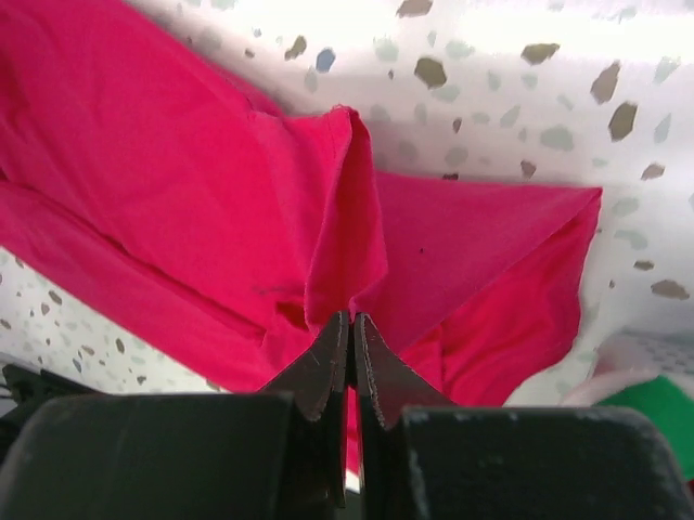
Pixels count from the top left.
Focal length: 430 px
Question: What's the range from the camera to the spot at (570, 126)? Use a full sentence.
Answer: The camera is separated from the spot at (570, 126) by 24.6 centimetres.

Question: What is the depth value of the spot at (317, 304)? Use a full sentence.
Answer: Seen from the camera, the spot at (317, 304) lies at a depth of 18.2 centimetres.

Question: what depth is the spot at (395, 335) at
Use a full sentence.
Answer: The estimated depth of the spot at (395, 335) from the camera is 19.9 centimetres.

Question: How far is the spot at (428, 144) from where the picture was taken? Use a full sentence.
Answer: The spot at (428, 144) lies at roughly 27.8 centimetres from the camera.

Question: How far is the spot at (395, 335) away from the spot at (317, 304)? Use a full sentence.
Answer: The estimated distance from the spot at (317, 304) to the spot at (395, 335) is 4.2 centimetres.

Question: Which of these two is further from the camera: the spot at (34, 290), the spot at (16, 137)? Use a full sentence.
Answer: Of the spot at (34, 290) and the spot at (16, 137), the one with the larger depth is the spot at (34, 290).

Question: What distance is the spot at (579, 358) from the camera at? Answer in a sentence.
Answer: The distance between the camera and the spot at (579, 358) comes out to 30.1 centimetres.

